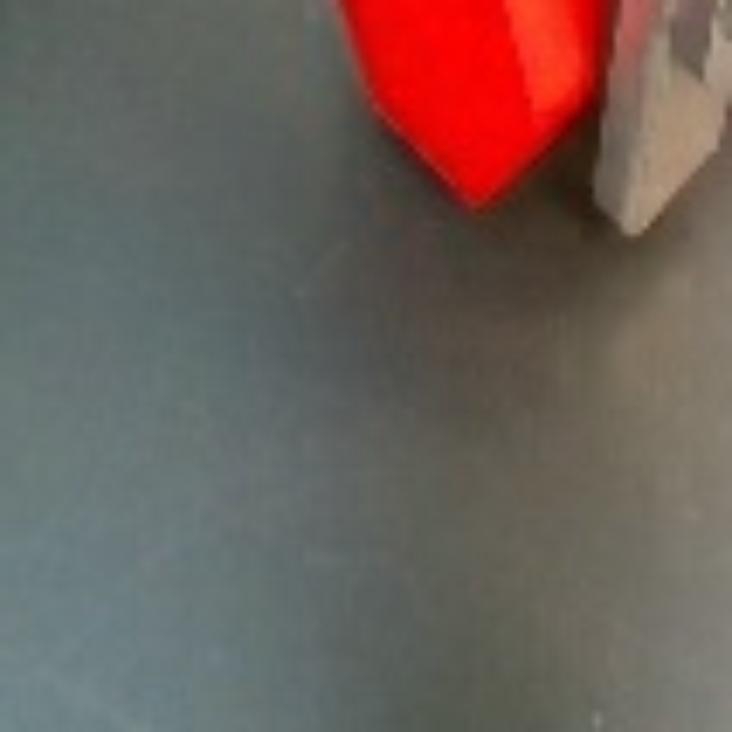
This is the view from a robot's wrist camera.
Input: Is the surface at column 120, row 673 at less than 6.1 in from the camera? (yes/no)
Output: yes
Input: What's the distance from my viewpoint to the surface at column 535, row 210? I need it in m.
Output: 0.148 m from the camera.
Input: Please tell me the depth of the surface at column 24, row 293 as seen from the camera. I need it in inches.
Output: Somewhere near 5.7 in.
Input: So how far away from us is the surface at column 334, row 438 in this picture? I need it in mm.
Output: 135 mm from the camera.
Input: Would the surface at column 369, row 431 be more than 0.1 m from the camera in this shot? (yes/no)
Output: yes
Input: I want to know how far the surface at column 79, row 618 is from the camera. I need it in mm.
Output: Estimated at 126 mm.
